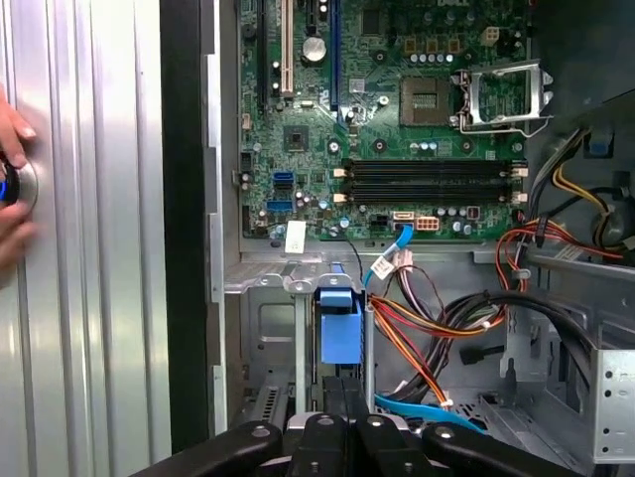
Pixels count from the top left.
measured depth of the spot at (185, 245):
0.186m
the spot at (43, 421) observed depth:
0.374m
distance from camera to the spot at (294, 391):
0.343m
